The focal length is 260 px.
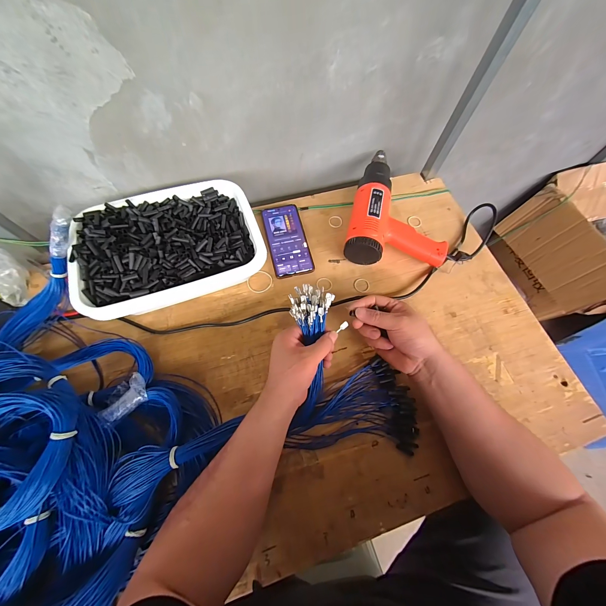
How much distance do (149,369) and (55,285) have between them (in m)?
0.221

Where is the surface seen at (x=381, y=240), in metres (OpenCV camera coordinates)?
(0.143, -0.114, 0.476)

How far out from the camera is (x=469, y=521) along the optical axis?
44.2cm

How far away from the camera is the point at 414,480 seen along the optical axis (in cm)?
37.9

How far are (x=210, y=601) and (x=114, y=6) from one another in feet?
2.269

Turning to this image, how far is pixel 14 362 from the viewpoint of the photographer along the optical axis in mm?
362

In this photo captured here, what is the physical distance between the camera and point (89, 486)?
0.325 m

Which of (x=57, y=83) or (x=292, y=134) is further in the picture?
(x=292, y=134)

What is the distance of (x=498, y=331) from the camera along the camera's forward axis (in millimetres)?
471

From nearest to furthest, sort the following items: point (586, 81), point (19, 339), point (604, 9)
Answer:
point (19, 339), point (604, 9), point (586, 81)

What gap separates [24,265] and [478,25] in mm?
917

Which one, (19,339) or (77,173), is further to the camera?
(77,173)

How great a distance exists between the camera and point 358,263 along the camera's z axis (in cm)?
50.7

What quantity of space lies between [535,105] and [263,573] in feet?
3.717

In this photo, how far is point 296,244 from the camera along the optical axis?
52.3 cm

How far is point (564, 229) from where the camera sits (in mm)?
954

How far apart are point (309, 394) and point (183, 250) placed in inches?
11.93

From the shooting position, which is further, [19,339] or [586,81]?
[586,81]

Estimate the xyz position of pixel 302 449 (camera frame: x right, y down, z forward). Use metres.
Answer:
(-0.001, 0.221, 0.394)

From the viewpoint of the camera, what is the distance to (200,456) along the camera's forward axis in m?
0.372

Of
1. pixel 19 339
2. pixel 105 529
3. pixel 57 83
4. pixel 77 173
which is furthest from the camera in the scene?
pixel 77 173

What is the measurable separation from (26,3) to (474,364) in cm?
76.4

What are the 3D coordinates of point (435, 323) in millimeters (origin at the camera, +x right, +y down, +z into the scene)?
(241, 37, 475)
